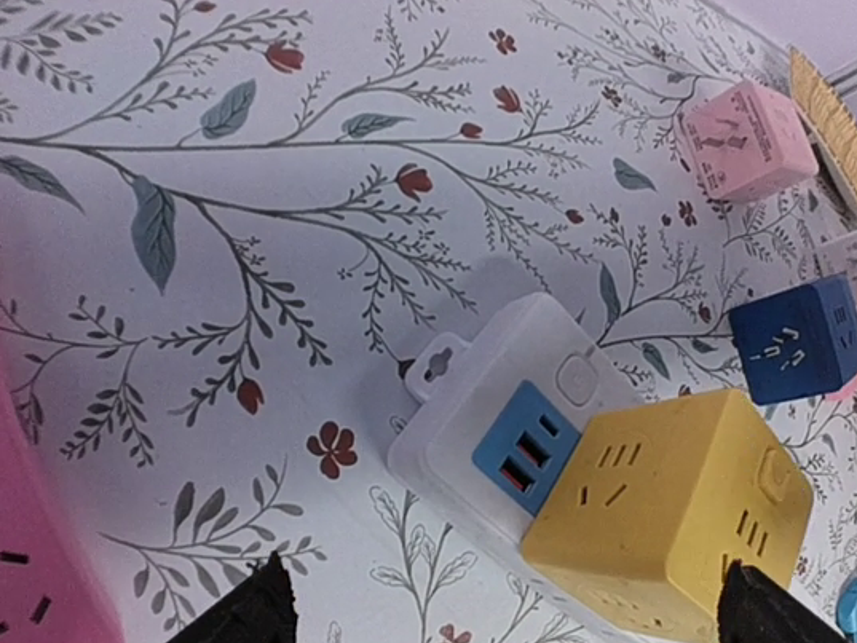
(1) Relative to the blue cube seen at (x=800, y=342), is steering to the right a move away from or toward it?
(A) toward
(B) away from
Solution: A
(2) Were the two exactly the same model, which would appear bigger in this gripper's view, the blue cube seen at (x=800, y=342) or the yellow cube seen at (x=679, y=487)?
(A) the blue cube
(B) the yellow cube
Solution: B
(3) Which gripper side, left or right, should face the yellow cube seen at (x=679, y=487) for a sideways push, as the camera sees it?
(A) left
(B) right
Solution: B
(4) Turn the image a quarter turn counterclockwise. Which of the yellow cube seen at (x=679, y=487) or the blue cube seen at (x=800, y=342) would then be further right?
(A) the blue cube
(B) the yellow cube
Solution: B
